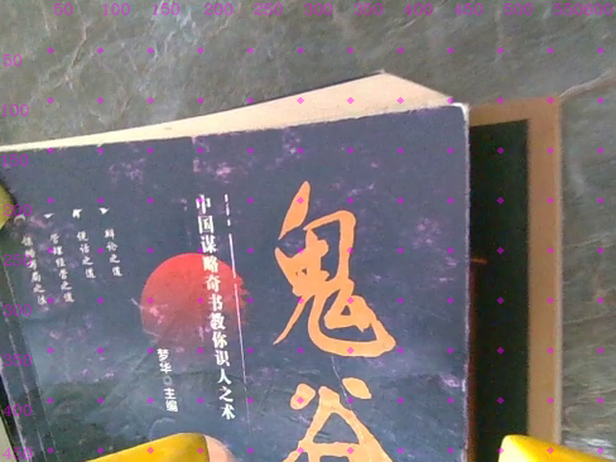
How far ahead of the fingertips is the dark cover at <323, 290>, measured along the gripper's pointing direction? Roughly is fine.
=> 4 cm
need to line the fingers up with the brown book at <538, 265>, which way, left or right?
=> right
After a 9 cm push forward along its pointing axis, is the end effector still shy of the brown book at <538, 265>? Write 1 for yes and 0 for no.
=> 0
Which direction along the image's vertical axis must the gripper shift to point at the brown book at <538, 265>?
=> up
